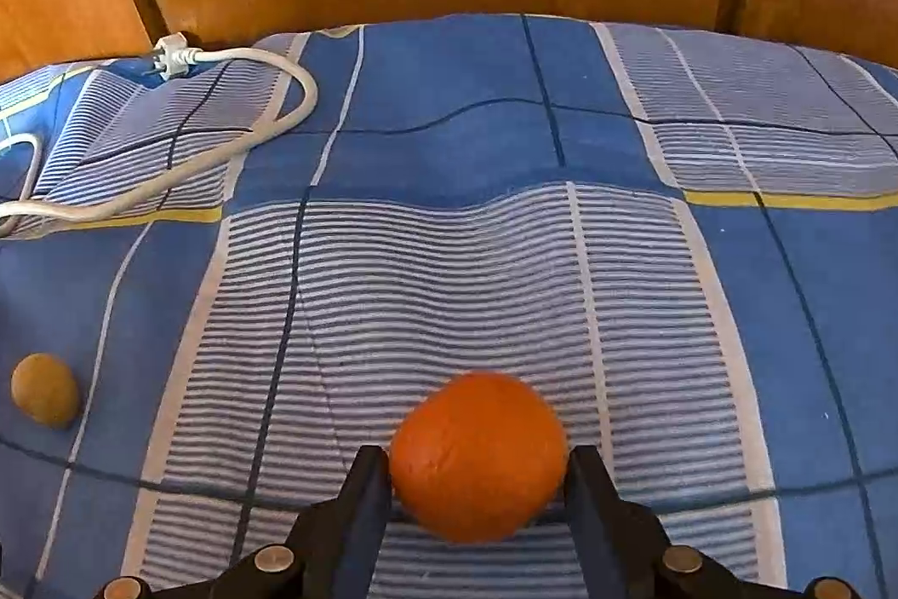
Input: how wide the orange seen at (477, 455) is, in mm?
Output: 36 millimeters.
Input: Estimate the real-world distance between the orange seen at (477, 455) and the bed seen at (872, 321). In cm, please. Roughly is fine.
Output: 14 centimeters.
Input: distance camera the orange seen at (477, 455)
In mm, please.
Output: 97 millimeters.
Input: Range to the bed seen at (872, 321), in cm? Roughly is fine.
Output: 14 centimeters.
